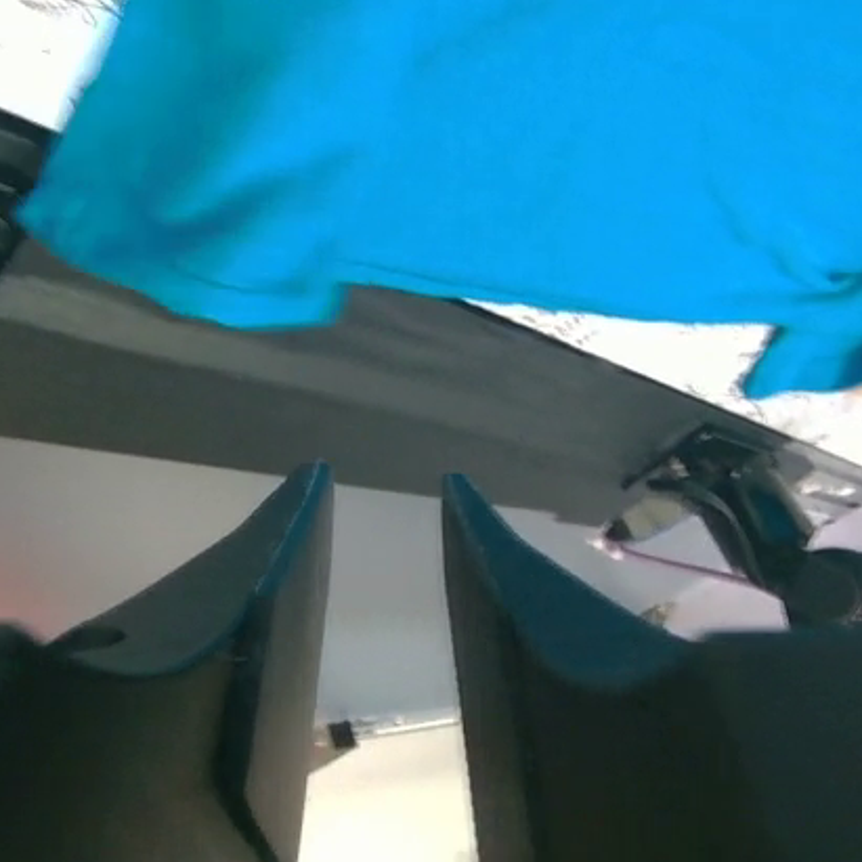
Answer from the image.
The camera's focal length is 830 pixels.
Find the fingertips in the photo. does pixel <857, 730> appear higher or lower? Pixel <857, 730> is lower in the photo.
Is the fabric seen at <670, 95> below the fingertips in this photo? No.
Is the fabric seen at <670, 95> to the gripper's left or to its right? It's right for the fabric seen at <670, 95>.
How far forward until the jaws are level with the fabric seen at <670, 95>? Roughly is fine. Approx. 16 centimetres.
